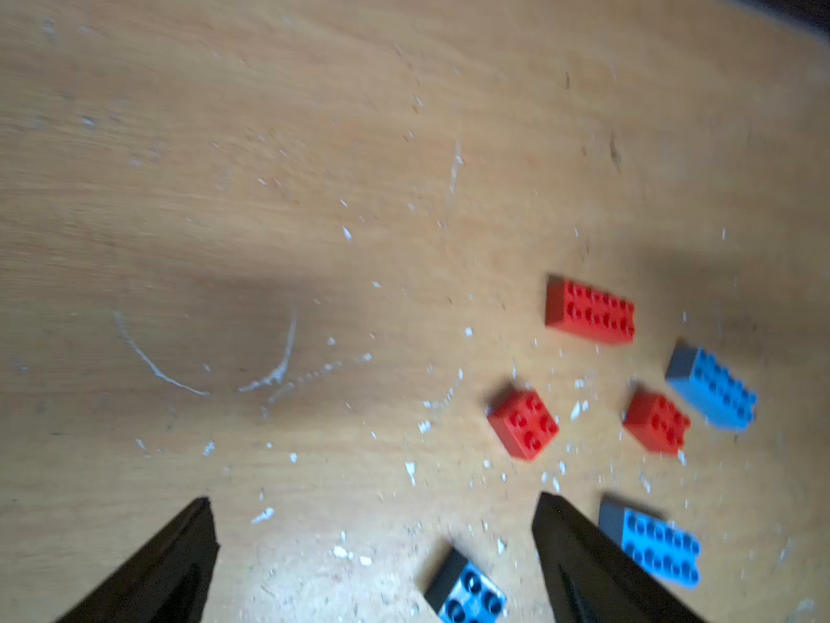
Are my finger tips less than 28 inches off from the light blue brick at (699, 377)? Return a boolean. True
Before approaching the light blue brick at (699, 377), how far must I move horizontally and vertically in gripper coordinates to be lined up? 10.0 inches to the right / 2.9 inches down
